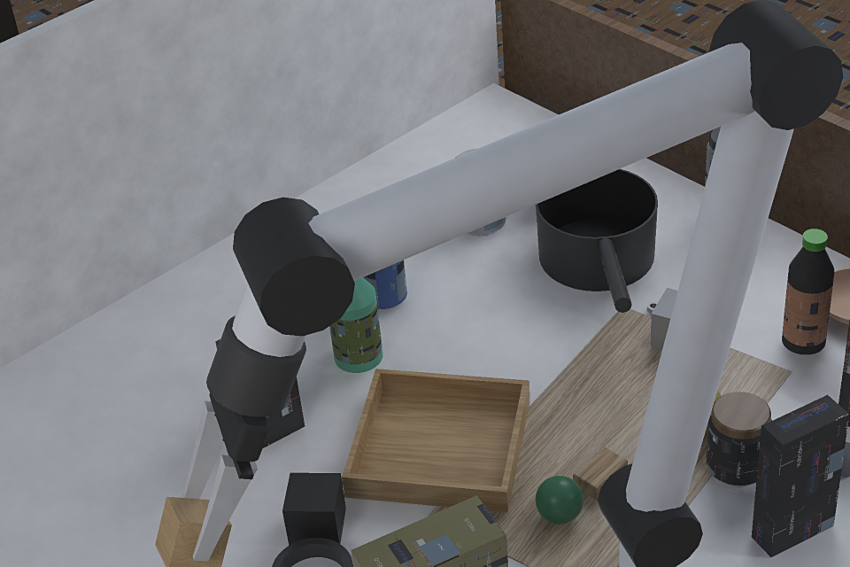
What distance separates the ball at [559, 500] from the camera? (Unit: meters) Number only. 1.80
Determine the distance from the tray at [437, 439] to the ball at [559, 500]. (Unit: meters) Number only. 0.22
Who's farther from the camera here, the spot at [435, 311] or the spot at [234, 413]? spot at [435, 311]
